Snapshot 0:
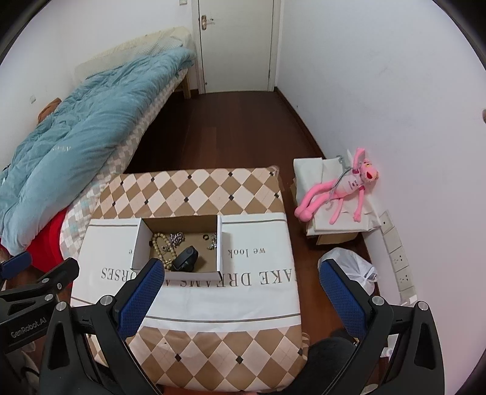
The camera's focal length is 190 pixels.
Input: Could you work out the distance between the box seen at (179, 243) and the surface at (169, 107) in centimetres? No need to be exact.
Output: 192 cm
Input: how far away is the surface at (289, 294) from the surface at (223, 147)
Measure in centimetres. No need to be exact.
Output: 117 cm
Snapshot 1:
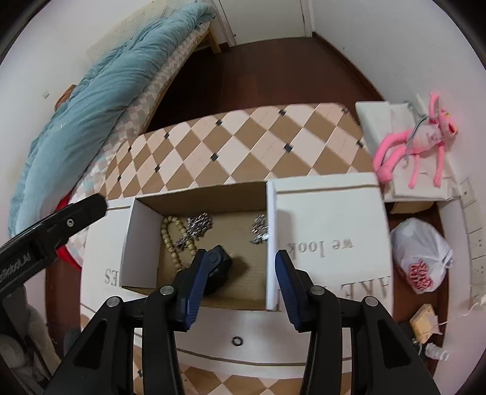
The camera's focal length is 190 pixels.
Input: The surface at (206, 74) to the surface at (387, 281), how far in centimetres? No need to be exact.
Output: 174 cm
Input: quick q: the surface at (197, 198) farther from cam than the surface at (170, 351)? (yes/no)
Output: yes
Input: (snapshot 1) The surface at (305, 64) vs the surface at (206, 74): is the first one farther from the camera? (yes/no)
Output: no
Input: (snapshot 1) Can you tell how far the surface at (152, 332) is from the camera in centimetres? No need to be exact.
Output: 5 cm
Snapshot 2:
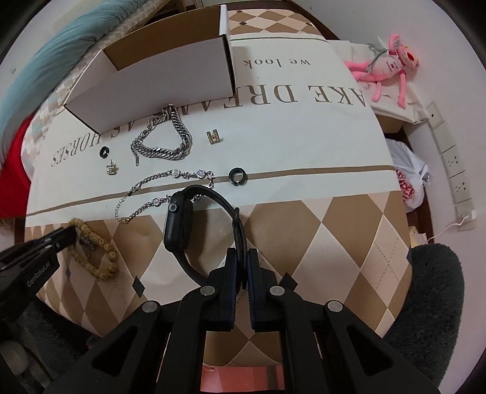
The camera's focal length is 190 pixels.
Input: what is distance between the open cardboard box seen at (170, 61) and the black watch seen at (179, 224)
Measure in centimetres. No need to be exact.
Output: 13 cm
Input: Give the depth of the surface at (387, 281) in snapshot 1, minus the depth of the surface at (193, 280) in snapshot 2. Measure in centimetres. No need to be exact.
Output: 5 cm
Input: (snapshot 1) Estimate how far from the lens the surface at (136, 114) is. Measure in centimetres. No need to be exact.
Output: 49 cm
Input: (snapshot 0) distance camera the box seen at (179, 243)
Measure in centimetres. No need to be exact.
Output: 41 cm
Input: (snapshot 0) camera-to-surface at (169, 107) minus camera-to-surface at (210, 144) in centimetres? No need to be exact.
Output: 42 cm
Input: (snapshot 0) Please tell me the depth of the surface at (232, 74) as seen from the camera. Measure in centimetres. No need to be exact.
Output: 180 cm
